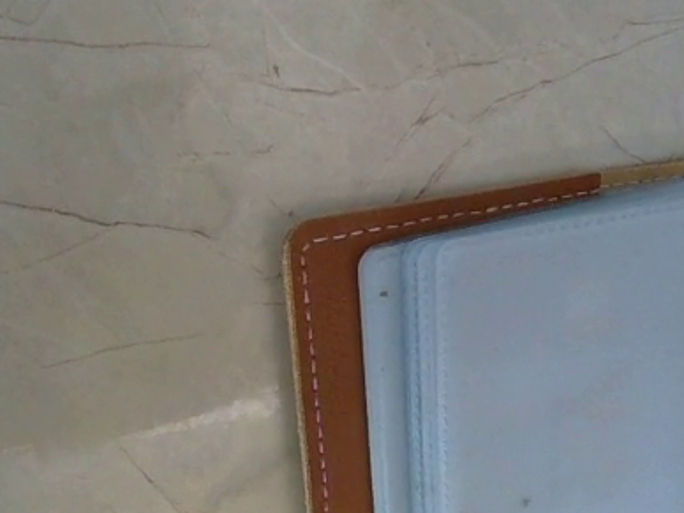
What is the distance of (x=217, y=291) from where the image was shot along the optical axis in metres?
0.108

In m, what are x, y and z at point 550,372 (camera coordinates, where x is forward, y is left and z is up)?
(0.122, -0.036, -0.020)

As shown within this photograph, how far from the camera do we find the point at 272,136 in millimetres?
105

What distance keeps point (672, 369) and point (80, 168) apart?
0.358 feet

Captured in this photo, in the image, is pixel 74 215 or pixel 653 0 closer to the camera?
pixel 74 215

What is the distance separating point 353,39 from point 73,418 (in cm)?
7.2

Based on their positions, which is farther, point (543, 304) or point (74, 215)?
point (543, 304)

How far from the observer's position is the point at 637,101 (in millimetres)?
126

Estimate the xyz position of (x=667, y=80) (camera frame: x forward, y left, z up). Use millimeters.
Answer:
(127, -56, 30)

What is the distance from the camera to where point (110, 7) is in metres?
0.093

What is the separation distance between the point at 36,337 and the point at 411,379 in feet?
0.197

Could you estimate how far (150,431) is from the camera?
11.0 cm

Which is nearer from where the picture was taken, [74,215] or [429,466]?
[74,215]

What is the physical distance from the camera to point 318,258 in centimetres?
11.0

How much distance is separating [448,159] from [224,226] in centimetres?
3.8

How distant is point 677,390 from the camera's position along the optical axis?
0.437 feet

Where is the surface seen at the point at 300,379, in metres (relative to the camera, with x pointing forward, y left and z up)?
(0.115, 0.007, -0.021)

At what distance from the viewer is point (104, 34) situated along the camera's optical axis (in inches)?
3.67

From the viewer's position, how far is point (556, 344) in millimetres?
121

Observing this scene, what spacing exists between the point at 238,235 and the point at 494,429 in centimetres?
5.6

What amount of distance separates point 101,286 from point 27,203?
16 mm
